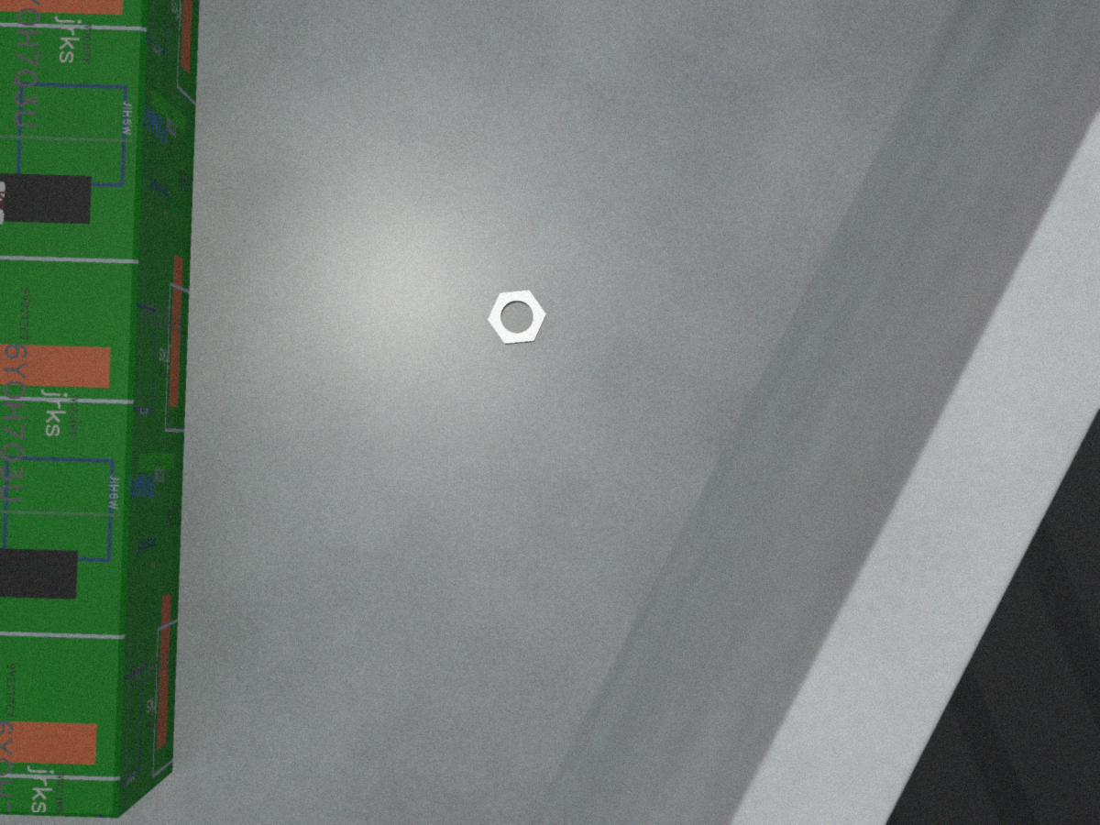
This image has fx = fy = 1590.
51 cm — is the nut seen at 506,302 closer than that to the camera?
yes

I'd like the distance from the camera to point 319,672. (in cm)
30.9

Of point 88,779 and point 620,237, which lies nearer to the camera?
point 88,779

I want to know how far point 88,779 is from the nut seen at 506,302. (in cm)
11.5

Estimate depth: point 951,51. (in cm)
27.7

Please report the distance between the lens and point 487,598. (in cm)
31.0

